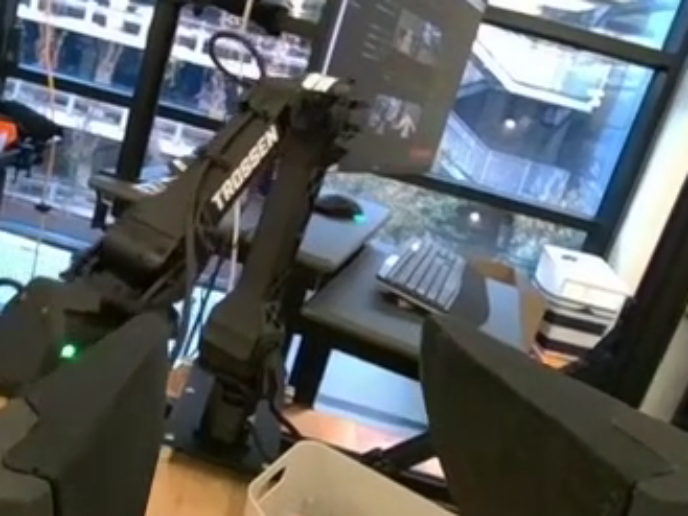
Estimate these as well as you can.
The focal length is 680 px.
(1) What's the straight distance from pixel (126, 466) over to pixel (149, 255), in mm? Format: JSON
Solution: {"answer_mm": 453}
(2) What's the depth to pixel (149, 255), in mm? Format: JSON
Solution: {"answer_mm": 514}
(3) the depth at pixel (486, 385), in mm? Format: JSON
Solution: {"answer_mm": 86}
(4) How far back from the lens is pixel (260, 466), in mm? Format: JSON
Solution: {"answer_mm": 716}
(5) How far is pixel (582, 95) from pixel (592, 400), in mm? Format: JSON
Solution: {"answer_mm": 3593}
(6) Depth to pixel (126, 466), please. Report lengths in mm. Format: JSON
Solution: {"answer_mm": 80}
(7) Quick one: pixel (582, 95) nearer the lens than pixel (406, 92)? Format: JSON
Solution: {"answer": false}
(8) Estimate the distance from the camera to pixel (592, 400). Report lengths in mm. Format: JSON
Solution: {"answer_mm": 79}
